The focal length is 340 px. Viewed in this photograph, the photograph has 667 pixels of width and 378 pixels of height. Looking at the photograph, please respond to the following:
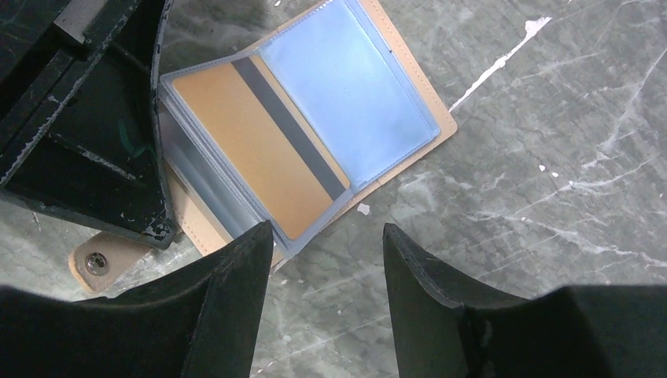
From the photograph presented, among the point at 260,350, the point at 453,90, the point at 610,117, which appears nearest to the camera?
the point at 260,350

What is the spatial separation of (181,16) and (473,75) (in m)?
0.172

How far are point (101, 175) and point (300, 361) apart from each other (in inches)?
5.44

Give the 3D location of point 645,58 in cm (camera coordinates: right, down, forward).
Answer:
(21.4, -9.0, 23.7)

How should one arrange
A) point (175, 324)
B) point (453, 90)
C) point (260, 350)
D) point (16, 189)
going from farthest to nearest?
point (453, 90)
point (260, 350)
point (16, 189)
point (175, 324)

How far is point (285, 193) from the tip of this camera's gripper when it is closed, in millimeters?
27

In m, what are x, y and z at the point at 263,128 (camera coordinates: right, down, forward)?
(-0.037, -0.028, 0.165)

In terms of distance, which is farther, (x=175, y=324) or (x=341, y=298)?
(x=341, y=298)

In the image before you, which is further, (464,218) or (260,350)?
(464,218)

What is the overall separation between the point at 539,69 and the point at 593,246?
0.123 m

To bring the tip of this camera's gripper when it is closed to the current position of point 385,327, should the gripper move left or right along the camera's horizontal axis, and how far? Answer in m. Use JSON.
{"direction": "right", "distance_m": 0.032}

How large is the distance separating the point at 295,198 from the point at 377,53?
0.329 feet

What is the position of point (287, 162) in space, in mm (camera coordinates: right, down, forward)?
(-26, -12, 167)

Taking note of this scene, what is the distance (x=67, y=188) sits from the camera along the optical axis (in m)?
0.123

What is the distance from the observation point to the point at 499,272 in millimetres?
215

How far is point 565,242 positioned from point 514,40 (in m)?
0.136

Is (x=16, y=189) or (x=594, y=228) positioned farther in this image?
(x=594, y=228)

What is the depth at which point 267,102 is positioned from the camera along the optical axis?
17.4 cm

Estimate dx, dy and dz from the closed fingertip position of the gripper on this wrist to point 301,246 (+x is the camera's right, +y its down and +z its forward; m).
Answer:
(-0.012, 0.009, 0.012)

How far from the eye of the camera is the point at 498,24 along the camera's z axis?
21.5 centimetres

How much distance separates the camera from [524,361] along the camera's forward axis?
41mm

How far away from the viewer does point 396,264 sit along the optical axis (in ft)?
0.365

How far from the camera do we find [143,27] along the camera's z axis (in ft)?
0.413

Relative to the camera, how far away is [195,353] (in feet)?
0.230

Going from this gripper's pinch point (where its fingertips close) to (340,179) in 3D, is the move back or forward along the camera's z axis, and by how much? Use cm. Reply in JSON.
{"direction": "forward", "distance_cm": 4.1}

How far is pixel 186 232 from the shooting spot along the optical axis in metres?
0.175

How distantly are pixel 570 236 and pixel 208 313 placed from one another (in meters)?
0.235
